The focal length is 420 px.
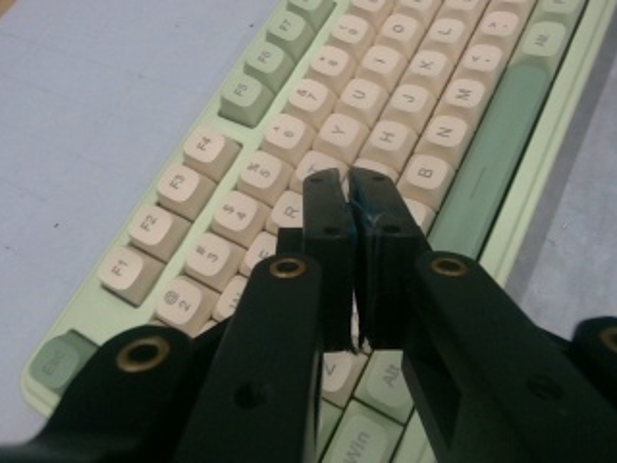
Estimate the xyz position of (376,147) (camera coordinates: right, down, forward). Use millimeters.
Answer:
(26, -32, 157)

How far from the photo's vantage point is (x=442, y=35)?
0.17 meters

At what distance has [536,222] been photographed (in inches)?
6.38

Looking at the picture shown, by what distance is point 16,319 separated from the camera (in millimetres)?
203

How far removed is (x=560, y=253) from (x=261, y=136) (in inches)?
4.98

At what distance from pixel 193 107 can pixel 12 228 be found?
11.6 cm

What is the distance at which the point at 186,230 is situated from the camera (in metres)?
0.16

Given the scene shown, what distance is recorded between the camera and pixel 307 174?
0.16m

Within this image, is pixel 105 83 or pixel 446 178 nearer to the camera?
pixel 446 178

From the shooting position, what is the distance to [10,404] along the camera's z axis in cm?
18.5

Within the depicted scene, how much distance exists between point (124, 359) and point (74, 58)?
0.28 m

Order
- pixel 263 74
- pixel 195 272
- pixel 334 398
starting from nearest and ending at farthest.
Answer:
pixel 334 398
pixel 195 272
pixel 263 74

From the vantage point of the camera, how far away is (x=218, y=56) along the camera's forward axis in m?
0.24

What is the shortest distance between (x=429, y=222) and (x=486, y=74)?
0.07 meters

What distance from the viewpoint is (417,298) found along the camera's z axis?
0.251ft

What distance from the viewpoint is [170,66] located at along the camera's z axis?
0.25 m

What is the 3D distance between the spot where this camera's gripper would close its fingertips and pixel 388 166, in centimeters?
5.6

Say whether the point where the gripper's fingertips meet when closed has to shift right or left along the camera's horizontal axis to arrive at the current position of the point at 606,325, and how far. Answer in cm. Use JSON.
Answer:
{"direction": "right", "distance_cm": 3.8}

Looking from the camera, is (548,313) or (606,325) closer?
(606,325)

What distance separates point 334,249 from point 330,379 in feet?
0.20

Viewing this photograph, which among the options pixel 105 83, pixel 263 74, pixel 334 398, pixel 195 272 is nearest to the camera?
pixel 334 398

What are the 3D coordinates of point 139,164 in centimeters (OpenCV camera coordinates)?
(-8.9, -3.5, 22.4)

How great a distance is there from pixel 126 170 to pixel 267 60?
0.10m

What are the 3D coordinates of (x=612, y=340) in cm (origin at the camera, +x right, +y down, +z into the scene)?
(4.6, 1.7, 6.2)

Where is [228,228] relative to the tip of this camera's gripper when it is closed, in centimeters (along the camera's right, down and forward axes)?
(-3.7, 0.3, 4.6)

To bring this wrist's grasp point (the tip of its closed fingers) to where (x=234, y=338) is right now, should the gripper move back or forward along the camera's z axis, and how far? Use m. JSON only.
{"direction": "back", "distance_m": 0.046}

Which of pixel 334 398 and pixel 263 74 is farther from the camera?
pixel 263 74
